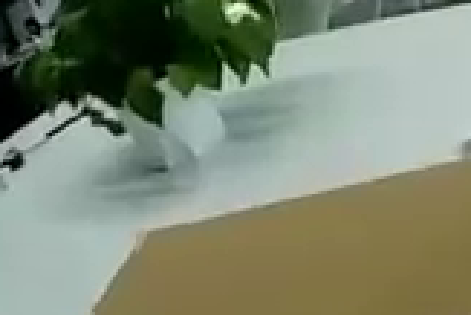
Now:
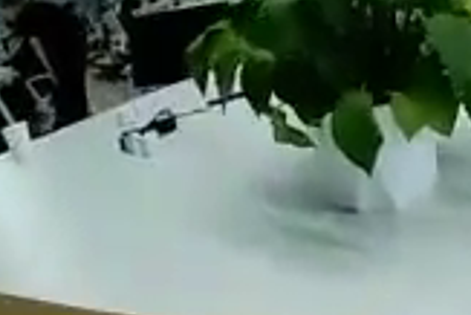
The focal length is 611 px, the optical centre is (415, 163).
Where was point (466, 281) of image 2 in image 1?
[247, 184]
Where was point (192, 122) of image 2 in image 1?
[36, 153]
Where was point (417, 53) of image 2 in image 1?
[183, 33]
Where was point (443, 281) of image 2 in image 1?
[231, 189]
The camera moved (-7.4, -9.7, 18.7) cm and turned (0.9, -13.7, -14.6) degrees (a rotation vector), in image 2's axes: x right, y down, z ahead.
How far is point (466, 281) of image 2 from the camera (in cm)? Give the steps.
In image 1: (247, 184)
Lens distortion: small
With the camera's turn undone = (247, 184) rotated by (-0.9, 13.7, 14.6) degrees = (395, 169)
Shift in y = 169 - 281 = -112 px
Pixels from centre = 169 - 163 = 6 px
Depth = (focal length * move down - pixels from centre * move ahead) / shift = (611 * (-9.7) - 6 * 18.7) / (-112) = (-5926.7 - 112.2) / (-112) = -6038.9 / (-112) = 53.9 cm
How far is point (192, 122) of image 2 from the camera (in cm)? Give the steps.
In image 1: (36, 153)
Lens distortion: too large to triangulate
Depth ≈ 123.4 cm
